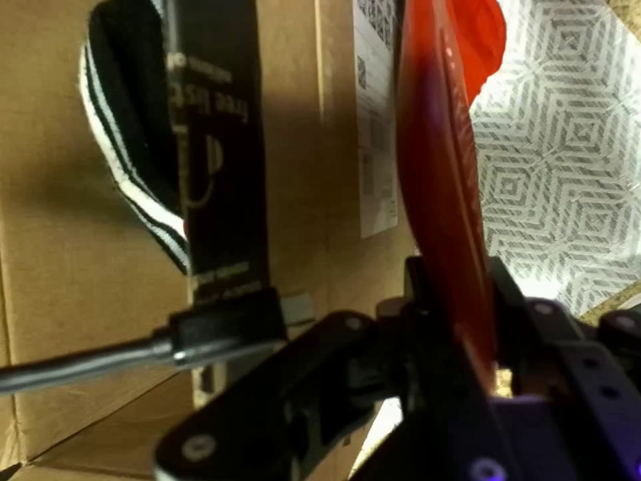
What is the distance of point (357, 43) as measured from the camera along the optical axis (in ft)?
0.788

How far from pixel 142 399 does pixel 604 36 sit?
1.377 ft

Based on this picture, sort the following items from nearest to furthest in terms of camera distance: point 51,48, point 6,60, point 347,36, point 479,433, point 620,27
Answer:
point 479,433, point 347,36, point 6,60, point 51,48, point 620,27

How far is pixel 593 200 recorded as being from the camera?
1.208 ft

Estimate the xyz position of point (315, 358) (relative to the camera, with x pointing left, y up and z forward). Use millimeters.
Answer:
(1, -26, 107)

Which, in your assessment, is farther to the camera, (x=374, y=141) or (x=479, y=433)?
(x=374, y=141)

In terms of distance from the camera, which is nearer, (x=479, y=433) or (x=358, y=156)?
(x=479, y=433)

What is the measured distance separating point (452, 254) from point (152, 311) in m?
0.275

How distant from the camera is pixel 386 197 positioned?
30.1 cm

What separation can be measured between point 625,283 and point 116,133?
37.3 centimetres

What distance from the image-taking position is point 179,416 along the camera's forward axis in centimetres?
29.6

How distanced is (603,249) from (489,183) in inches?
4.09

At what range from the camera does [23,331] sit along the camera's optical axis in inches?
10.45

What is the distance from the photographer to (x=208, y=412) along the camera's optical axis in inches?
3.66

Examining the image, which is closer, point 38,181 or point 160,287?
point 38,181

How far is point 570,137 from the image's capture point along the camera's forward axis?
0.368 meters

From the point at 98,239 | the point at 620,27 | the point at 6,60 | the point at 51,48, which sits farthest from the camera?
the point at 620,27

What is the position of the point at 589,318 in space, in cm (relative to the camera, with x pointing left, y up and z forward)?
(-21.8, -6.4, 38.0)

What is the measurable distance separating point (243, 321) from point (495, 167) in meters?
0.324

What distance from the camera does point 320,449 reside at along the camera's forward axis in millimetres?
110

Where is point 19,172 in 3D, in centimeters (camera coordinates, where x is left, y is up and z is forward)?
(15.1, 3.4, 26.3)

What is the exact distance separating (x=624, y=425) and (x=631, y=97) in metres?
0.362

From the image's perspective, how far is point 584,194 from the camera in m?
0.370
